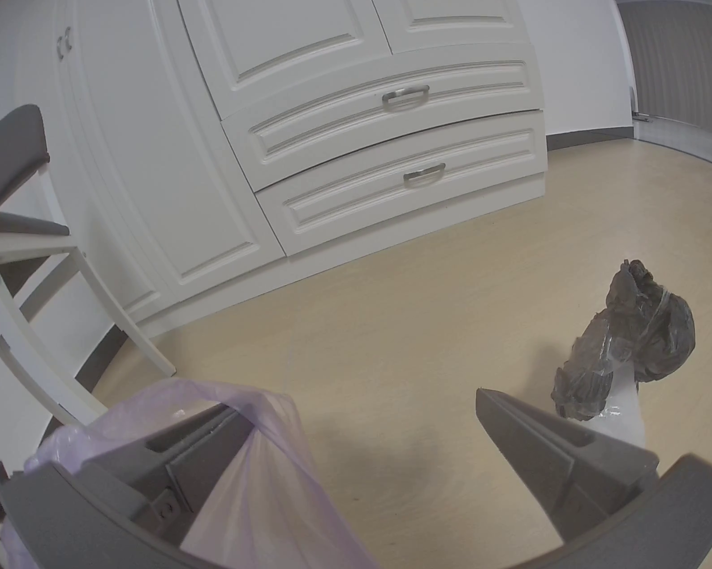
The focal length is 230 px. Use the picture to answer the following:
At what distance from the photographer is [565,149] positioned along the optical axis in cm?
92.3

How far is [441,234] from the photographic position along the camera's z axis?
1.927 feet

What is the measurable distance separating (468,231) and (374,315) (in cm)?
34.4

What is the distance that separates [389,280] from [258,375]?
331 mm

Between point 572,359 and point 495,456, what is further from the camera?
point 495,456

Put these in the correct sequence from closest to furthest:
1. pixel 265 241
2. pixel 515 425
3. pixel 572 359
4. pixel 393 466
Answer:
pixel 515 425
pixel 572 359
pixel 393 466
pixel 265 241

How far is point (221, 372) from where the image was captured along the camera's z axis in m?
0.446

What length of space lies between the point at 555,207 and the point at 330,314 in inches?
26.35

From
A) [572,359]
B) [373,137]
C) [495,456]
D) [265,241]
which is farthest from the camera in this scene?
[265,241]

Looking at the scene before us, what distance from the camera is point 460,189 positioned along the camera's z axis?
0.541m

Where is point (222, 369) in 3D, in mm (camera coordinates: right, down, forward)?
(-292, 186, 453)

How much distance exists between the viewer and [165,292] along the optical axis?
616 mm

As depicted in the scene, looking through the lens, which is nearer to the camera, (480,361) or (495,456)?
(495,456)

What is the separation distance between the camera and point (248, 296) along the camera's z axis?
2.212ft

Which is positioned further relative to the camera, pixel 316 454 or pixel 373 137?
pixel 373 137

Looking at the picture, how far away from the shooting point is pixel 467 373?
0.274 metres

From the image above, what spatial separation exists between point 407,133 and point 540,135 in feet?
1.328

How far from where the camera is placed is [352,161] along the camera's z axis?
19.16 inches

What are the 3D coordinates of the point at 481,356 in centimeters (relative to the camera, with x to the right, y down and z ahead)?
(17.0, 9.9, 28.3)

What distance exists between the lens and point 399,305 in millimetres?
427

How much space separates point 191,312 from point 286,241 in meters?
0.435

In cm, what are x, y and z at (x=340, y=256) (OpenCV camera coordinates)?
(-4.3, -7.6, 63.3)

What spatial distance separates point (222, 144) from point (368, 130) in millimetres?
329
